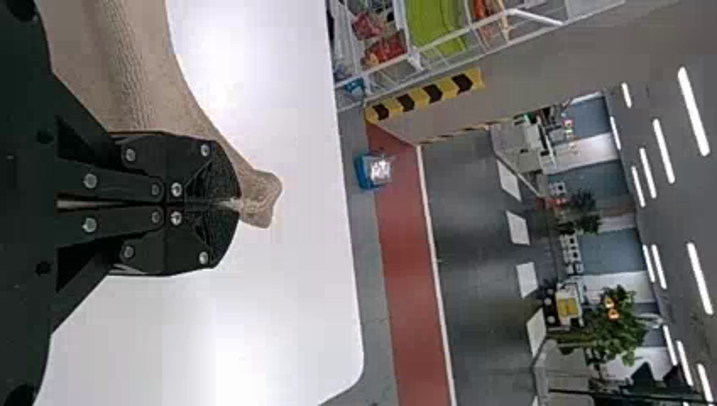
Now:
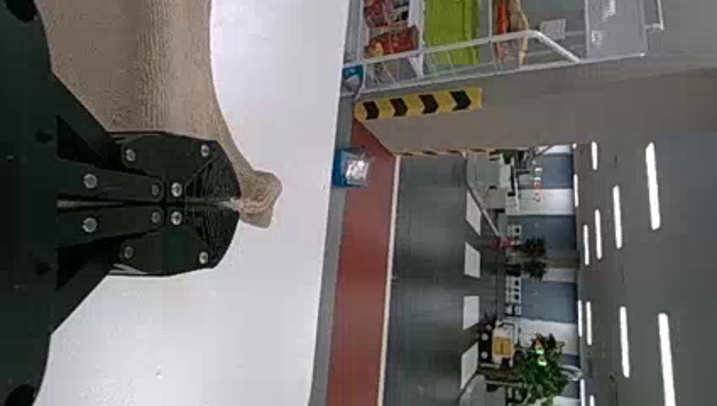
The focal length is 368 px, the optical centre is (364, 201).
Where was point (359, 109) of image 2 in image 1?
[369, 112]
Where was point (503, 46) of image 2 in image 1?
[485, 29]
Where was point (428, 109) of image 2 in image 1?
[434, 98]
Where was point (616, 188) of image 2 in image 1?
[656, 121]
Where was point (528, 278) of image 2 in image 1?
[583, 233]
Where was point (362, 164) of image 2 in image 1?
[384, 163]
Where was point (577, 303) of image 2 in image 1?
[642, 248]
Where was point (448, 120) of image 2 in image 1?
[457, 103]
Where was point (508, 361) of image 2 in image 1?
[577, 320]
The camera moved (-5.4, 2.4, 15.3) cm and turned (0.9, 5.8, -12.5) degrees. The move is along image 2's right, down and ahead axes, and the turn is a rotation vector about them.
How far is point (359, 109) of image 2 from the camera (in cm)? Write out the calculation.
In image 1: (369, 112)
Lens distortion: small
Without the rotation = (369, 112) rotated by (-0.9, -5.8, 12.5) degrees = (351, 117)
Parallax in x = 351 - 359 = -8 px, too small to triangulate
Estimated depth ≈ 240.1 cm
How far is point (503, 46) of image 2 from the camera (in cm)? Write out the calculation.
In image 1: (485, 29)
Lens distortion: small
Without the rotation = (485, 29) rotated by (-0.9, -5.8, 12.5) degrees = (477, 66)
Parallax in x = 477 - 503 = -26 px
Pixels from centre = 477 - 364 = 113 px
Depth = (focal length * move right - pixels from centre * move ahead) / parallax = (368 * (-5.4) - 113 * 15.3) / (-26) = (-1987.2 - 1728.9) / (-26) = -3716.1 / (-26) = 142.9 cm
